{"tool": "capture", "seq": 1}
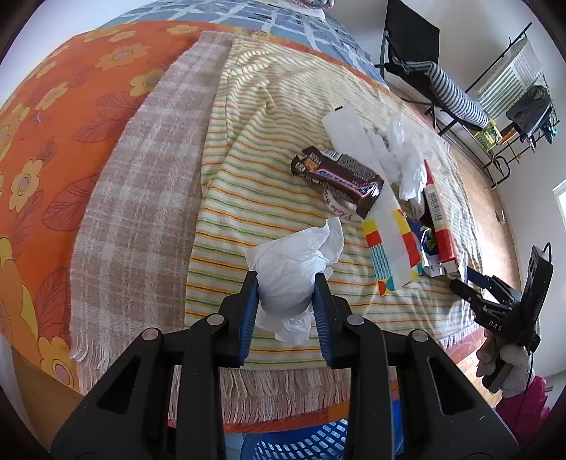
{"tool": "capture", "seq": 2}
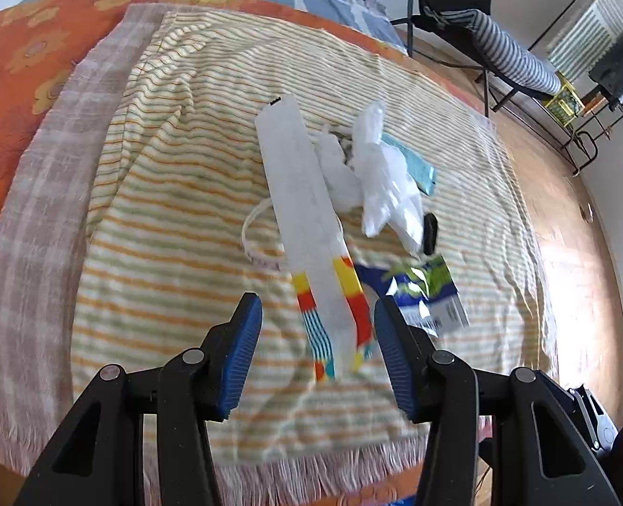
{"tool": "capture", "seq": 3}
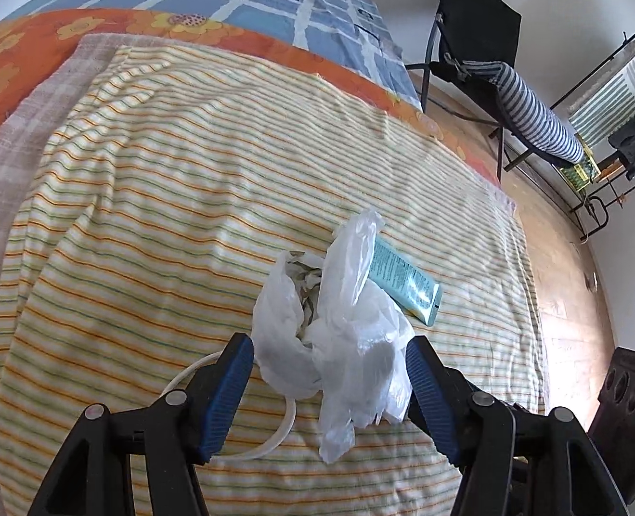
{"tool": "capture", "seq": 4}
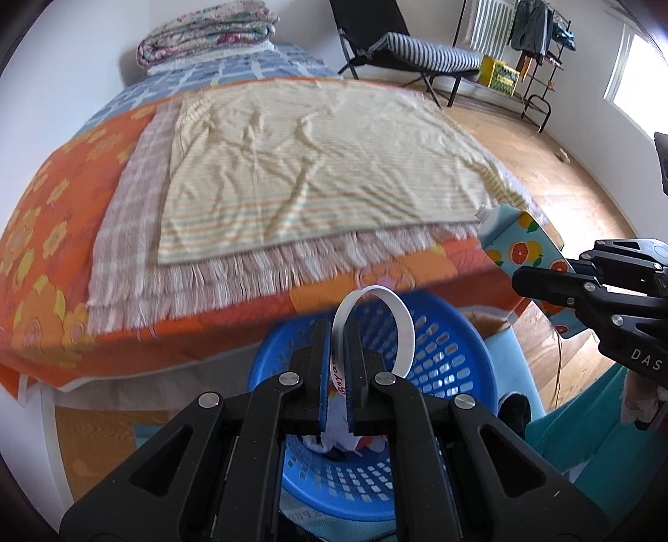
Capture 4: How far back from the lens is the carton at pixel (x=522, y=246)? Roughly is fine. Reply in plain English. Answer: It's about 0.12 m away.
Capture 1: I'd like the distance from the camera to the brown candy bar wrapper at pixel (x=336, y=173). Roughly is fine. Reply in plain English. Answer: Around 0.18 m.
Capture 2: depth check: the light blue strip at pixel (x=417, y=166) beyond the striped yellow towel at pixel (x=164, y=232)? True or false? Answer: true
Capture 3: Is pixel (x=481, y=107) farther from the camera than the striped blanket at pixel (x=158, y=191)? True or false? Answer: true
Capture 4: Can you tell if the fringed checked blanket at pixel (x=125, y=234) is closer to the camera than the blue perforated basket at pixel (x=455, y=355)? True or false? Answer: true
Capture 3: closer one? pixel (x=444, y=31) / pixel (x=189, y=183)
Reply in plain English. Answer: It looks like pixel (x=189, y=183) is nearer.
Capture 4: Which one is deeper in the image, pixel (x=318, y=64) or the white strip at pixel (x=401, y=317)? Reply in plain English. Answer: That's pixel (x=318, y=64).
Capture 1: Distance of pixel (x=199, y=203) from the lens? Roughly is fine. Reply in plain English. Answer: Estimated at 0.15 m.
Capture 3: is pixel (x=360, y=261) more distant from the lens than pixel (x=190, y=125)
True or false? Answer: false
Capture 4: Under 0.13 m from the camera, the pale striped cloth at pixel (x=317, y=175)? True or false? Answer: false
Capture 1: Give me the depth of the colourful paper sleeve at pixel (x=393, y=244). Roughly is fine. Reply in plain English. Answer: Roughly 0.16 m from the viewpoint.
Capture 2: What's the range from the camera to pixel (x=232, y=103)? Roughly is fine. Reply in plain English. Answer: Roughly 0.22 m.
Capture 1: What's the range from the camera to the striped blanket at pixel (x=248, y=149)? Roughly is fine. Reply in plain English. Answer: Estimated at 0.19 m.
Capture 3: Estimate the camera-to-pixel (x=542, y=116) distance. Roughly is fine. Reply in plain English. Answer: Somewhere near 0.64 m.
